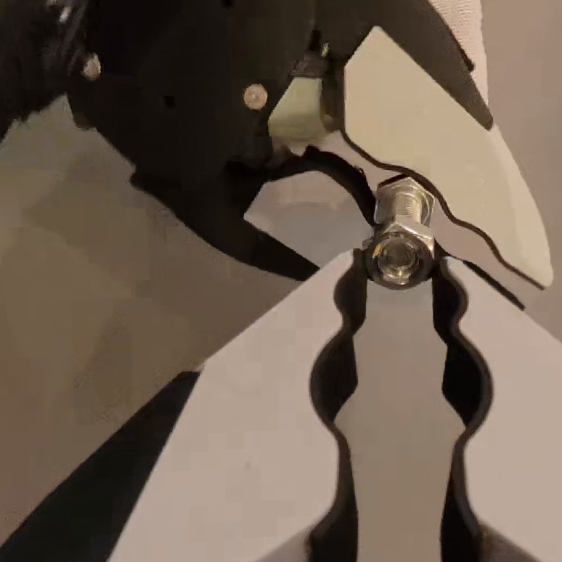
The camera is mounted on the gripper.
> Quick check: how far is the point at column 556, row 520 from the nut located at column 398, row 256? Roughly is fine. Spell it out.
eighty-one millimetres
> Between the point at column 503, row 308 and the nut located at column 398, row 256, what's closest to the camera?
the point at column 503, row 308
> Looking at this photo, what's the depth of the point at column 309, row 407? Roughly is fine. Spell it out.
eighty-seven millimetres
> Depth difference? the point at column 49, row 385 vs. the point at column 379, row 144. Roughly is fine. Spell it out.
one hundred twenty-one millimetres
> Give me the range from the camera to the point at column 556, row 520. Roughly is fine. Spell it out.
sixty-four millimetres
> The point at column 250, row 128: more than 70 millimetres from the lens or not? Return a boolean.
true
